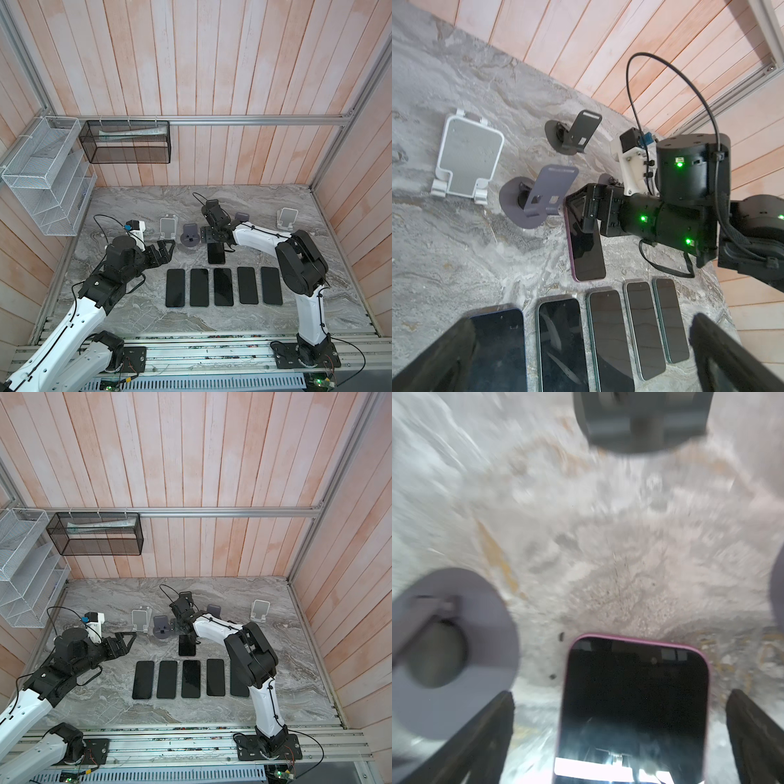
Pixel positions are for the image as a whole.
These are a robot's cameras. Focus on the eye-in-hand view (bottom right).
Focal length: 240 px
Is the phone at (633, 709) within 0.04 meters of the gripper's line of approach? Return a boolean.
true
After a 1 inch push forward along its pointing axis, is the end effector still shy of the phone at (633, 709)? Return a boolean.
false
